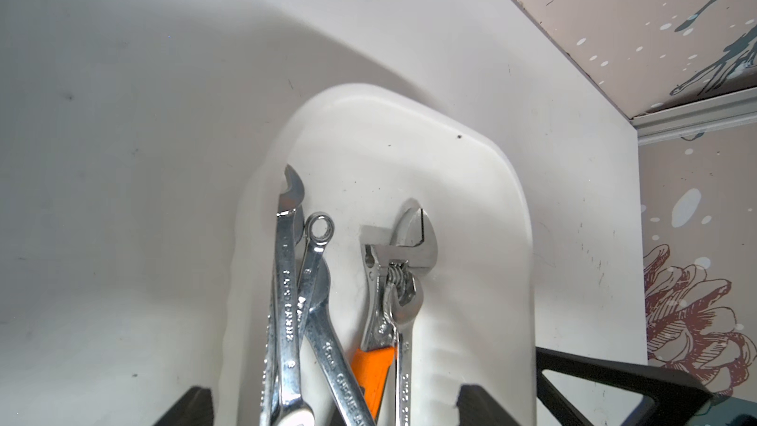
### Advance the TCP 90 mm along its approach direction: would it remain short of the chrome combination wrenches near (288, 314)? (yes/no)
no

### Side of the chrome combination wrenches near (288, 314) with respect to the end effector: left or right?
left

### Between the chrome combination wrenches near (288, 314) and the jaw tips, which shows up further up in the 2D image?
the chrome combination wrenches near (288, 314)

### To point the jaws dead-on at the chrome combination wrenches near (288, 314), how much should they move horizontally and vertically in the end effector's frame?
24 mm left, 23 mm down

